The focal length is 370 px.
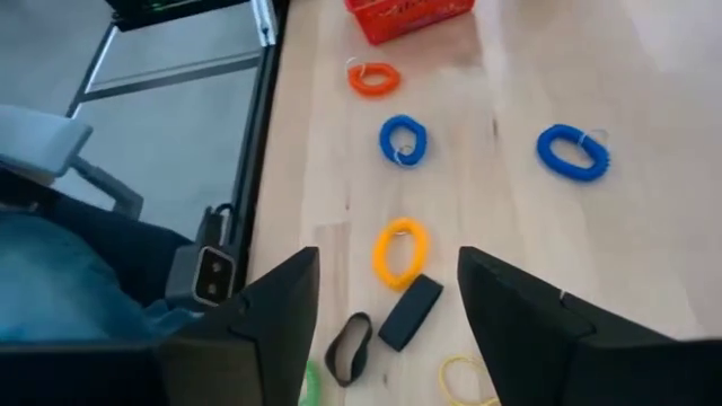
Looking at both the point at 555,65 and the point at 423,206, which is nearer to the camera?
the point at 423,206

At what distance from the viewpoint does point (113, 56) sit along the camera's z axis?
6.977 feet

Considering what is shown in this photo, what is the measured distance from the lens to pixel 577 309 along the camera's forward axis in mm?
68

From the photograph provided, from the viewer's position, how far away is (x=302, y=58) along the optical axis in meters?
0.449

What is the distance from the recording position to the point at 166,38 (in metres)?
2.080

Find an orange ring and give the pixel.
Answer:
(375,78)

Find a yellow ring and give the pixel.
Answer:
(402, 250)

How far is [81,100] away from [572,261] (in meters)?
2.490

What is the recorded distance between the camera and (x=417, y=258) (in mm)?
294

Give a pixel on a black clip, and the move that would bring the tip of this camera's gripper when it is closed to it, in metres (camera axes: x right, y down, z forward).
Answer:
(411, 310), offset (0.027, 0.062, 0.160)

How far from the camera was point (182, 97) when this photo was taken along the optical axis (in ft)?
5.901

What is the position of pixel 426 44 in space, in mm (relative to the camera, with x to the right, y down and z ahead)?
(75, -175, 407)

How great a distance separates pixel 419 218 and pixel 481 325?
0.739ft

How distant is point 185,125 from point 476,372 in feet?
5.778

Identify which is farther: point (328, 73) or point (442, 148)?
point (328, 73)

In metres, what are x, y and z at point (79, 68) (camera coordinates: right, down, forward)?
(-1.673, -0.795, 2.166)

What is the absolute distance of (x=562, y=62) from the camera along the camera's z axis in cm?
35.3

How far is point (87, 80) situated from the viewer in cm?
207.7

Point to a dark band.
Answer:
[351, 346]

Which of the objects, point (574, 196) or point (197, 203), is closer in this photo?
point (574, 196)

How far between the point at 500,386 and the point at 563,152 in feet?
0.921
